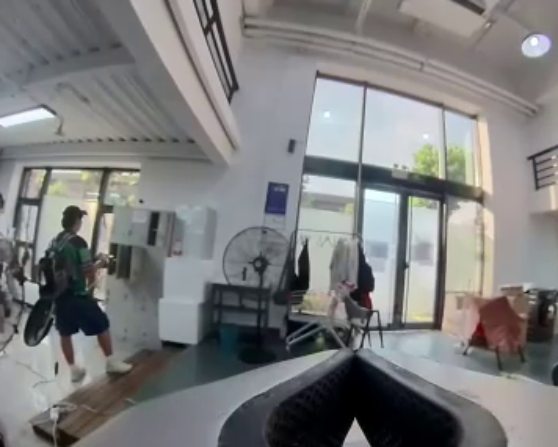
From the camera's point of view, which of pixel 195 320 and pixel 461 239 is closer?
pixel 195 320

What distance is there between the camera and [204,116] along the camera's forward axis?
2405mm

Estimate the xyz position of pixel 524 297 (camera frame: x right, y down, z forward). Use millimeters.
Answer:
(3179, 997, 1973)

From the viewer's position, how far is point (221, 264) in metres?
3.271

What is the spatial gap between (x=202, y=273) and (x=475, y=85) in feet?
18.213

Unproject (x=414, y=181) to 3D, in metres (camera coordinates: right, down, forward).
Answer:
(2.234, -0.748, 3.502)

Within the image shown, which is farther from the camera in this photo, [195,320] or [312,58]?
[312,58]

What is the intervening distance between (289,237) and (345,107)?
7.934ft

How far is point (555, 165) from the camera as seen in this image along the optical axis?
2492 mm

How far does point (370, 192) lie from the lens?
3.561m

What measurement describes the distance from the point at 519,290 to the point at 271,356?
3.318 m

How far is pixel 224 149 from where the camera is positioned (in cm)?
315.9

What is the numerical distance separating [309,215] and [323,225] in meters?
0.254

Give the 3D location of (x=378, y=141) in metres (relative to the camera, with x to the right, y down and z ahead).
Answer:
(1.611, -1.406, 3.625)

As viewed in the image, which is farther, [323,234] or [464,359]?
[323,234]

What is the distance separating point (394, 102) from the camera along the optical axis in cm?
372.1

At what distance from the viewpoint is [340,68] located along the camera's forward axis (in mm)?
3609

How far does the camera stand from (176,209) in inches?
124.09

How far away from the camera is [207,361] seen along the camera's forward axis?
2.267 meters

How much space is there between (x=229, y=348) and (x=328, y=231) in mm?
2062

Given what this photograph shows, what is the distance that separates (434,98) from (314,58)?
2.383m
